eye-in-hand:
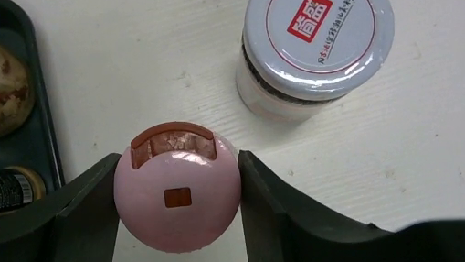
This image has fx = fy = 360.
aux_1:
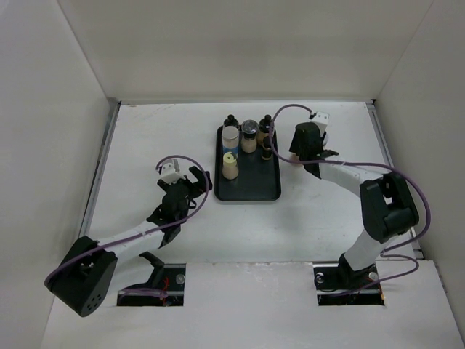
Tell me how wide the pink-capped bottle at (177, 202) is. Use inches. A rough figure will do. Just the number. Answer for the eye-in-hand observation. 2
